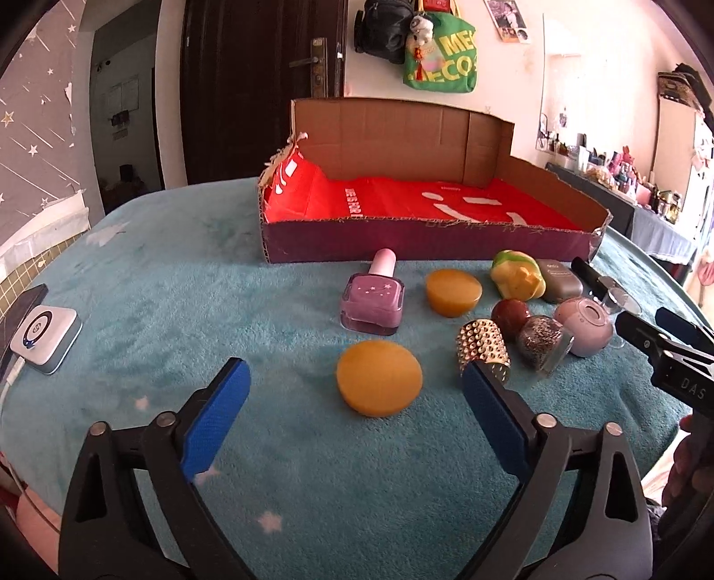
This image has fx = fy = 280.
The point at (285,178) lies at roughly 11 inches from the camera.
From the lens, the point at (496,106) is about 40 inches away.
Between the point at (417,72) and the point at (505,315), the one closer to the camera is the point at (505,315).
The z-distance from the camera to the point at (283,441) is 4 inches.
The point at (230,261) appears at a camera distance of 8 inches.
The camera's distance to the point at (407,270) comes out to 8 inches.
